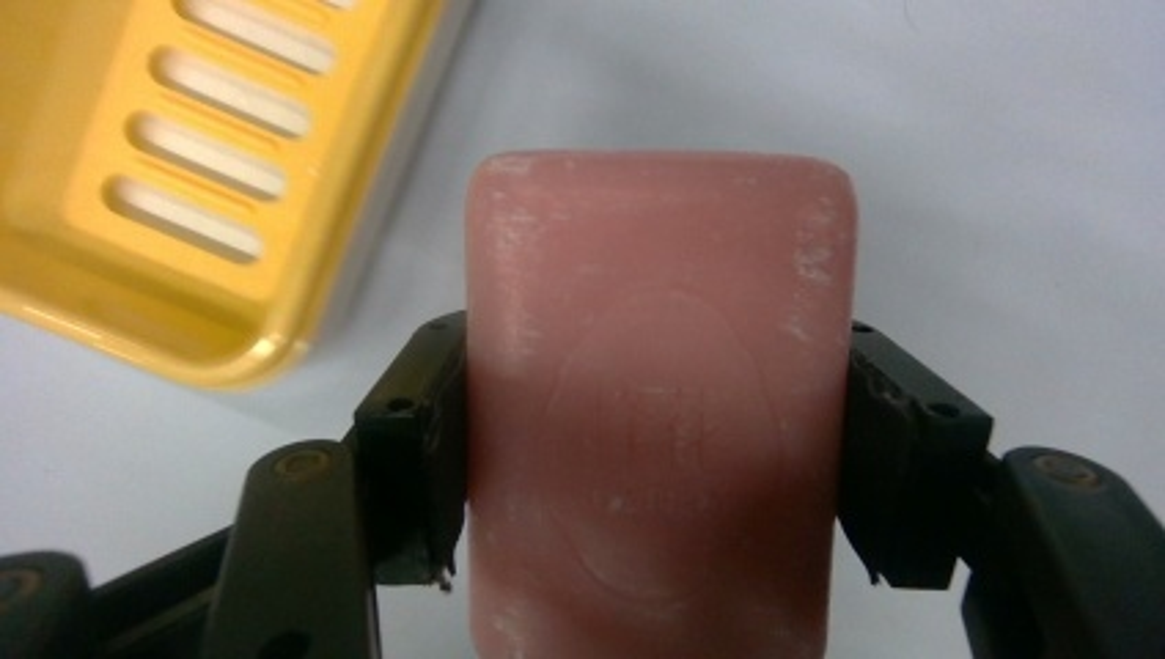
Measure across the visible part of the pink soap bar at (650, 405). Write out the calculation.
Physical size ≈ 4.4 cm
Edge pixels: (471, 405), (839, 405)
Apparent size = 839 - 471 = 368 px
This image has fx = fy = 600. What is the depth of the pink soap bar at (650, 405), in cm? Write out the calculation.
Depth = focal length · physical size / apparent size = 600 · 4.4 / 368 = 7.2 cm
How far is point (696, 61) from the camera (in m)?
0.164
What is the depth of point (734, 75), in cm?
16.5
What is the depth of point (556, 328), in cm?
6.7
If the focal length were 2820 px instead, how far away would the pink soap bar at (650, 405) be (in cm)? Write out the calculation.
Depth = focal length · physical size / apparent size = 2820 · 4.4 / 368 = 33.7 cm
